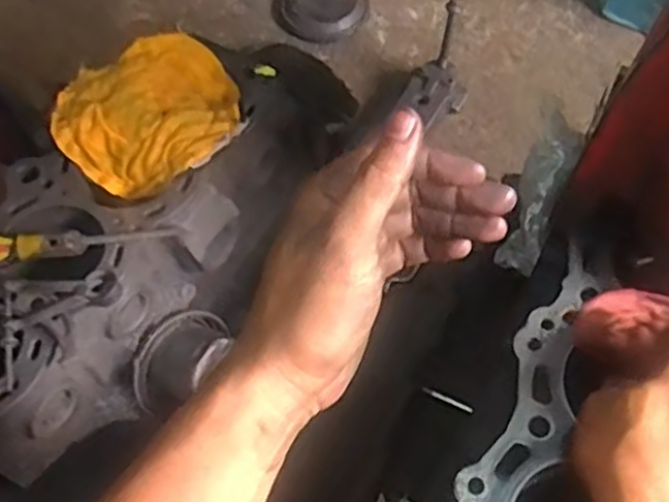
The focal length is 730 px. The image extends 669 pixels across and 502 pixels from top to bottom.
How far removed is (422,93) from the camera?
0.979m

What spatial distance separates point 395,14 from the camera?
1094mm

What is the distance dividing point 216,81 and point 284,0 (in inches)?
17.95

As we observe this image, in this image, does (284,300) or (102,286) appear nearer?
(284,300)

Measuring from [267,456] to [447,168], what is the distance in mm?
146

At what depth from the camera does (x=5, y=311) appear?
1.890ft

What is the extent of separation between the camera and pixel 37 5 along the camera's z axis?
1175mm

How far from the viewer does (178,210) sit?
2.050 ft

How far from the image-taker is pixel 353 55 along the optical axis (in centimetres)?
104.8

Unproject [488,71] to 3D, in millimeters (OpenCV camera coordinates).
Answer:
(223, -258, 1038)

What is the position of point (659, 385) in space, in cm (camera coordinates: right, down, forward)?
(18.5, 7.7, 40.0)

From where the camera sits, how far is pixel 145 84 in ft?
2.242

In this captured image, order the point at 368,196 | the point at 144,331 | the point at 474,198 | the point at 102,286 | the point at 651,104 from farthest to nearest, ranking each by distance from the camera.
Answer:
the point at 144,331, the point at 102,286, the point at 651,104, the point at 474,198, the point at 368,196

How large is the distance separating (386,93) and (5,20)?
59.9 cm

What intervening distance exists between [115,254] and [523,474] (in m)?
0.359

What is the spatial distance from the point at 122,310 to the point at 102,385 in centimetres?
9.0

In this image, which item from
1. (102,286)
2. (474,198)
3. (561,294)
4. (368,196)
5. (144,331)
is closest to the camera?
(368,196)

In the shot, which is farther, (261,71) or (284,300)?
(261,71)

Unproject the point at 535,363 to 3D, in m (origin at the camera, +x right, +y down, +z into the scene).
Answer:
(0.137, 0.076, 0.484)

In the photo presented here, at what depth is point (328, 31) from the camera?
1057 millimetres

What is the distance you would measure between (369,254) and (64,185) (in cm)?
42.9

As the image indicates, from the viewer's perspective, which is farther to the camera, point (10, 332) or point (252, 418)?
point (10, 332)

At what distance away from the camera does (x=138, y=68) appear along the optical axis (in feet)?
2.264
